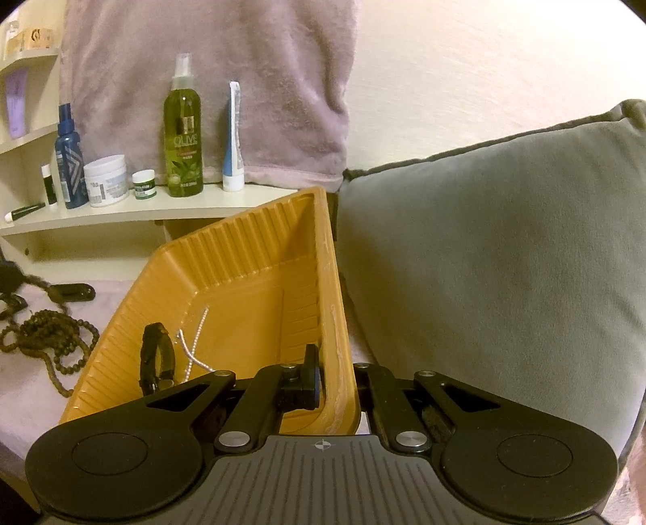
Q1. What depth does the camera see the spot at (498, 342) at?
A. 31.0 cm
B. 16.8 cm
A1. B.

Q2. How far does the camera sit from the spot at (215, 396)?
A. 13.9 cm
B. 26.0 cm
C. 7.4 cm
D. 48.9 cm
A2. C.

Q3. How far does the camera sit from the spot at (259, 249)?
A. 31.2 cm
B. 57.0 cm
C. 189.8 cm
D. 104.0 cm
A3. A.

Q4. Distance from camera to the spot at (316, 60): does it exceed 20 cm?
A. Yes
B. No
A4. A.

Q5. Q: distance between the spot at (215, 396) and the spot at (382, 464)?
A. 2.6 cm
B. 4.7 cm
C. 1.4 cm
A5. B.

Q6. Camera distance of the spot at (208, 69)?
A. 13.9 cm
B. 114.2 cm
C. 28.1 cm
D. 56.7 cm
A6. C.

